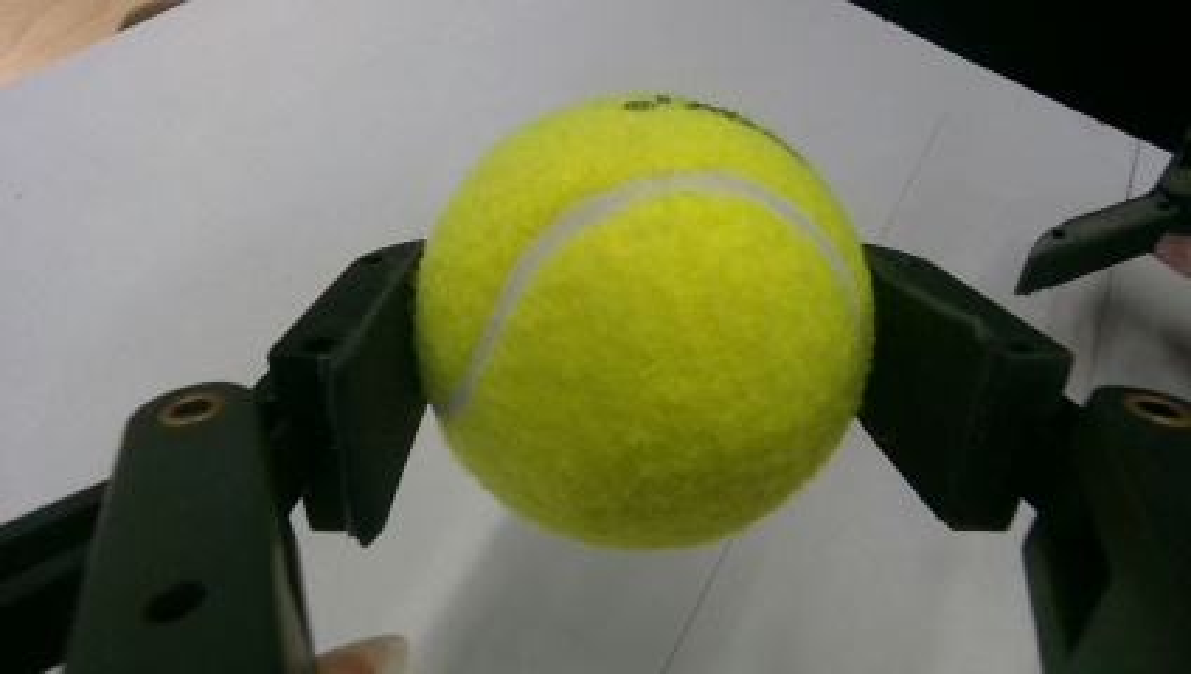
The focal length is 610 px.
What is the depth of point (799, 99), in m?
0.297
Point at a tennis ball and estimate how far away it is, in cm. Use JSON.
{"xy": [641, 307], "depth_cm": 5.9}
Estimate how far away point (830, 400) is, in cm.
6.9
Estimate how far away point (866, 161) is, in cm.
28.1
